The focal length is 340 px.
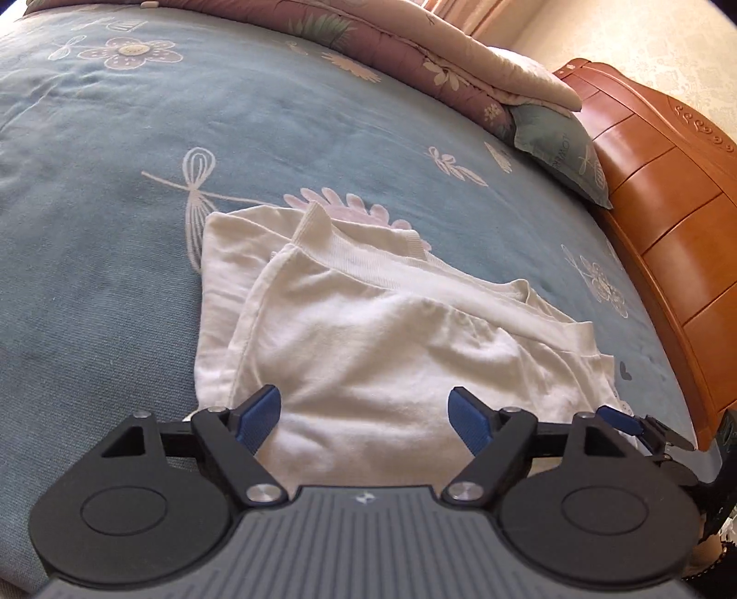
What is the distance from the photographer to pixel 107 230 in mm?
172

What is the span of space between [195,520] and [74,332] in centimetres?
15.1

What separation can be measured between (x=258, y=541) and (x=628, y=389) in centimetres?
55.6

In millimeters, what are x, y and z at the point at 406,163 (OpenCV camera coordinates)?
(56, -198, 430)

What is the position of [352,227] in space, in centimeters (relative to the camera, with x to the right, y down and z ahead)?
(-1.0, -6.7, 26.9)

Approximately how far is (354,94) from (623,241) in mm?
883

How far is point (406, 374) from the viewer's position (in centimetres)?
21.1

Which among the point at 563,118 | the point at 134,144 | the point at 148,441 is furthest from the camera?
the point at 563,118

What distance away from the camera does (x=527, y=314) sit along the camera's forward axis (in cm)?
32.5

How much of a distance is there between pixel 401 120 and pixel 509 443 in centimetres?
59.1

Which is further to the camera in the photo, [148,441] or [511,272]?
[511,272]

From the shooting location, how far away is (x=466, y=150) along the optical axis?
60.4 centimetres

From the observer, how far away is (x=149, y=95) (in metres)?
0.269

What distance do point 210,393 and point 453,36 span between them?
3.023 ft

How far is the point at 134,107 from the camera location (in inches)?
9.70

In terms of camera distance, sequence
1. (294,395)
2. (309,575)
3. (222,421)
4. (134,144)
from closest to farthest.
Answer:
1. (309,575)
2. (222,421)
3. (294,395)
4. (134,144)

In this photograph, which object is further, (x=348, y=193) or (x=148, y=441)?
(x=348, y=193)

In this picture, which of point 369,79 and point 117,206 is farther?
point 369,79

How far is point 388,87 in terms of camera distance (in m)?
0.649

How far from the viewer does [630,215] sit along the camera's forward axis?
81.6cm

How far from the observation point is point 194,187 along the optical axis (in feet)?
0.747

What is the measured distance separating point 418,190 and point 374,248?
0.167 metres

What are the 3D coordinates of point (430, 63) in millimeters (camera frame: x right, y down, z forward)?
(165, -626, 690)
